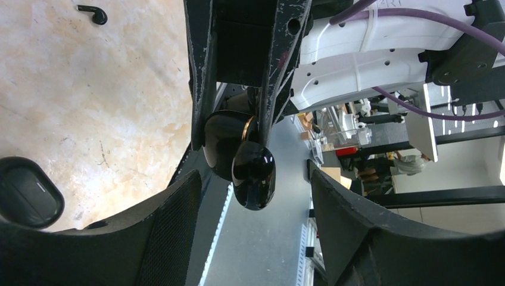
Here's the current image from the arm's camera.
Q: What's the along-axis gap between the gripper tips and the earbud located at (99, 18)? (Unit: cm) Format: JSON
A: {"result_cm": 23.0}
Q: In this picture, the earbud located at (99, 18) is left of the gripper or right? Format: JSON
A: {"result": "left"}
